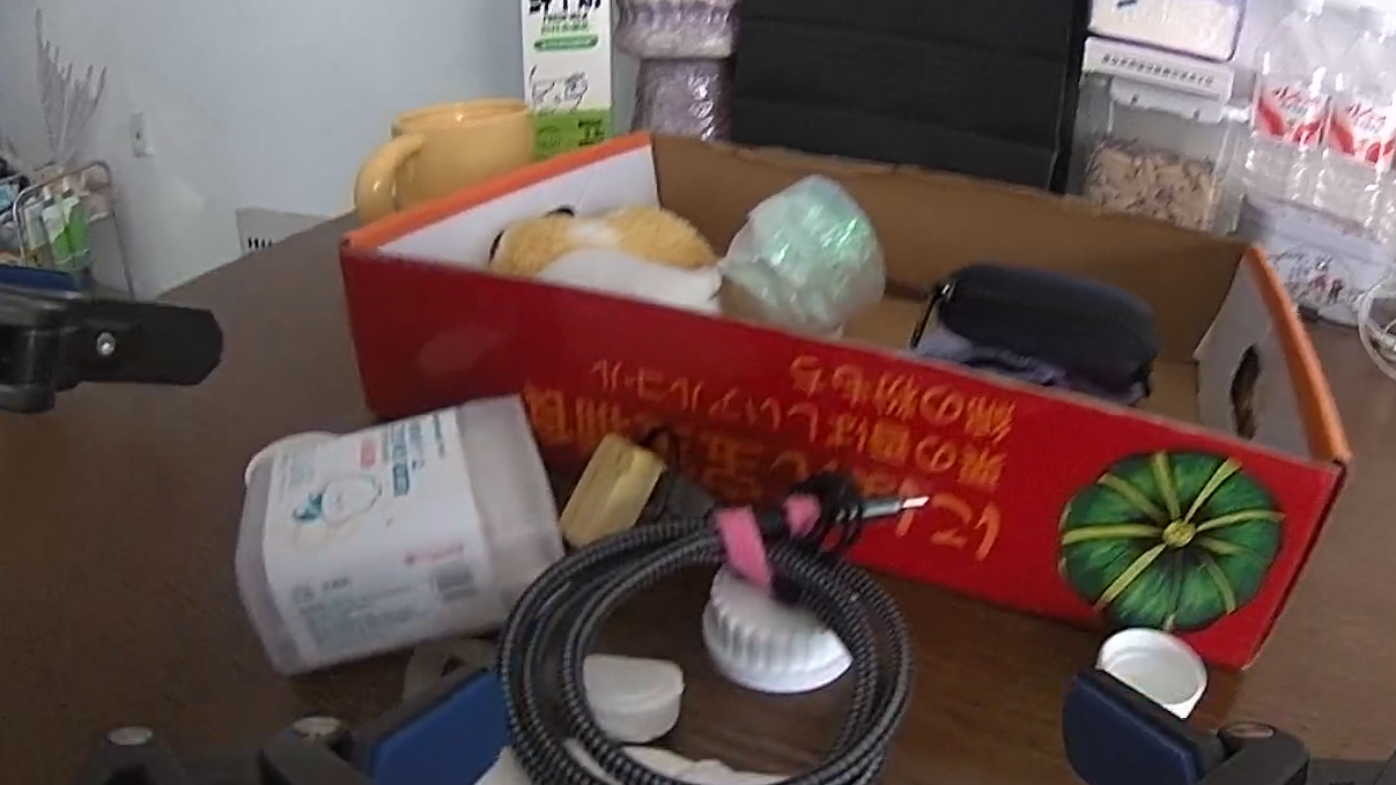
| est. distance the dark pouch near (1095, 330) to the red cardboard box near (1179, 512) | 7 centimetres |
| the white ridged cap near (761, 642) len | 4 centimetres |
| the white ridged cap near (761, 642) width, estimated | 2 centimetres |
